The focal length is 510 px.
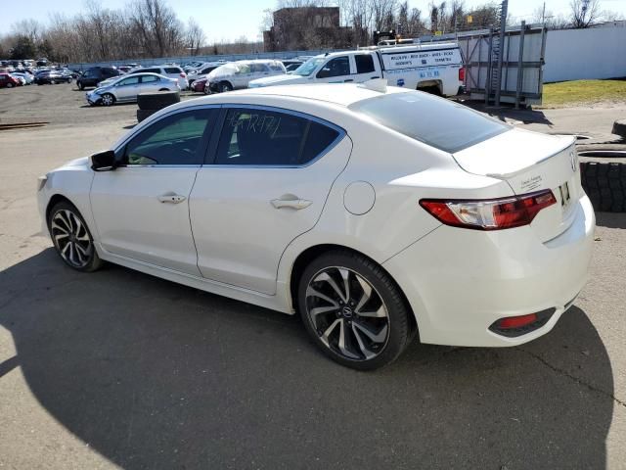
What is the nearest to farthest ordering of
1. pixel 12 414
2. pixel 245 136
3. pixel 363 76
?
1. pixel 12 414
2. pixel 245 136
3. pixel 363 76

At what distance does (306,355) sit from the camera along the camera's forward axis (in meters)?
3.28

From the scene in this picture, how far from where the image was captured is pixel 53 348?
11.6ft

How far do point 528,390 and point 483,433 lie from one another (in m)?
0.48

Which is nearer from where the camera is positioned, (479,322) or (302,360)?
(479,322)

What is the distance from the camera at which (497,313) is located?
2.54m

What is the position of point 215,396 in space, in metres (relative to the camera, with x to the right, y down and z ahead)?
(-0.56, 0.93, 2.93)

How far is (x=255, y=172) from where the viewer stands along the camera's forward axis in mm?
3273

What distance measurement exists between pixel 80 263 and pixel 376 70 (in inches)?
565

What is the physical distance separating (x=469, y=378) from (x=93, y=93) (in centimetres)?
2862

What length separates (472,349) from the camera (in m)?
3.22

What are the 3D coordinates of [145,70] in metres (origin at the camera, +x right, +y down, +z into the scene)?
(-10.03, -9.85, 30.20)

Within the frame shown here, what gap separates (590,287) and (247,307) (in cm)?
266

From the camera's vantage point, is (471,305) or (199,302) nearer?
(471,305)

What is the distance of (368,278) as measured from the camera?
280cm

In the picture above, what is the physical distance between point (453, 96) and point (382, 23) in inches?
2380

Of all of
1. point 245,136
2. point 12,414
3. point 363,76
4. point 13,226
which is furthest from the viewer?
point 363,76

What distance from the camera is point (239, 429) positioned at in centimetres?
265

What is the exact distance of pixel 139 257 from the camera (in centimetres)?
419

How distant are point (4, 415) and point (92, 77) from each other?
44299mm

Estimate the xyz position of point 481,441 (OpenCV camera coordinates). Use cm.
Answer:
(82, 100, 246)

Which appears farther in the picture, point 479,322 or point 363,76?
point 363,76

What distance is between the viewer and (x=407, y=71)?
1762 centimetres
